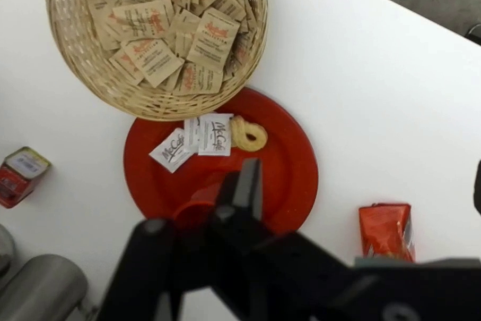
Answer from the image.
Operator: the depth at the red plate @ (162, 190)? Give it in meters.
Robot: 0.534m
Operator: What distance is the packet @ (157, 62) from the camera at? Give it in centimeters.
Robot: 43.2cm
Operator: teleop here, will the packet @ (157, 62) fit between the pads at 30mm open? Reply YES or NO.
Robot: NO
